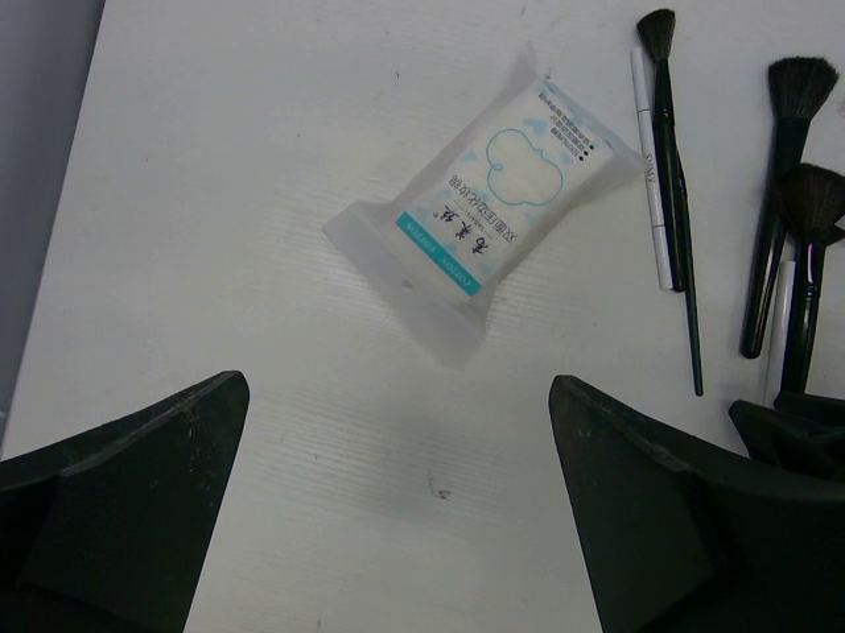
<question>Is the robot's tool lined up with the white packet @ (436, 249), allowing 50 mm of error? Return a boolean.</question>
<answer>False</answer>
<question>How far must you still advance to be level with the thin black brush @ (802, 82), in millimeters?</question>
<answer>233 mm.</answer>
<question>What is the distance that the fingertips are from the fluffy black brush @ (811, 191), in millimeters?</question>
<answer>304 mm.</answer>
<question>Need to know: does aligning with the thin black brush @ (802, 82) require a leftward move of the jaws? Return a boolean.</question>
<answer>False</answer>
<question>Still short of the white packet after the jaws advance 71 mm straight ahead? Return a boolean.</question>
<answer>True</answer>
<question>If we only count the gripper's forward direction, how far is the white pencil @ (638, 65) from the fingertips, in millimeters?</question>
<answer>249 mm.</answer>
<question>Horizontal alignment with the white pencil @ (638, 65) requires moving which way, left or right?</question>
<answer>Right.</answer>
